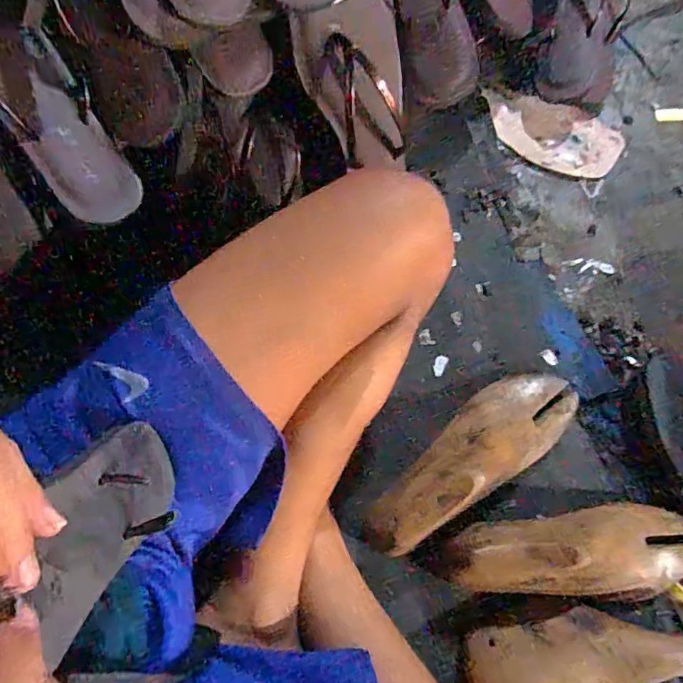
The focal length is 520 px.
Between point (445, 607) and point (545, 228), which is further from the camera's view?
point (545, 228)

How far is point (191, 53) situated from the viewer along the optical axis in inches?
16.30

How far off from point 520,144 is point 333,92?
0.264 metres

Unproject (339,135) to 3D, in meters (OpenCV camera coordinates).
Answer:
(-0.002, -0.204, 0.517)

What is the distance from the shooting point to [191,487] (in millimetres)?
359

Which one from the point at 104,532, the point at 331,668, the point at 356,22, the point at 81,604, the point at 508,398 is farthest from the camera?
the point at 508,398

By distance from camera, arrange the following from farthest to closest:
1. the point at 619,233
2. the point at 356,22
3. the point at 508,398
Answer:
the point at 619,233
the point at 508,398
the point at 356,22

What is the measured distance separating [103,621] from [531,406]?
1.286ft

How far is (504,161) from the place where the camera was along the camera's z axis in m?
0.622

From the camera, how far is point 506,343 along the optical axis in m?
0.559

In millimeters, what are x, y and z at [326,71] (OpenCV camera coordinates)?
(-13, -236, 457)

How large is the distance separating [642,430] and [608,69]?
432mm

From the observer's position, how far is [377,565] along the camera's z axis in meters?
0.452

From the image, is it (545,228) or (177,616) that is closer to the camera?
(177,616)

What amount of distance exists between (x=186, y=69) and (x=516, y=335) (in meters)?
0.405

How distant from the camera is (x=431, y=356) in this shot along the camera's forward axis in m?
0.549

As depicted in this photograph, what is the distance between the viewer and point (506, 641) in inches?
17.71

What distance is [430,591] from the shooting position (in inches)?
18.01

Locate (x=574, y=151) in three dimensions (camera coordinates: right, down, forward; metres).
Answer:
(0.277, -0.225, 0.621)

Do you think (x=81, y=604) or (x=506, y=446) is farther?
(x=506, y=446)

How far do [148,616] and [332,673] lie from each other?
149 millimetres

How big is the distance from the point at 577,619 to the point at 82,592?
406 millimetres

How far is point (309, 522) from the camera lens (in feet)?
1.413
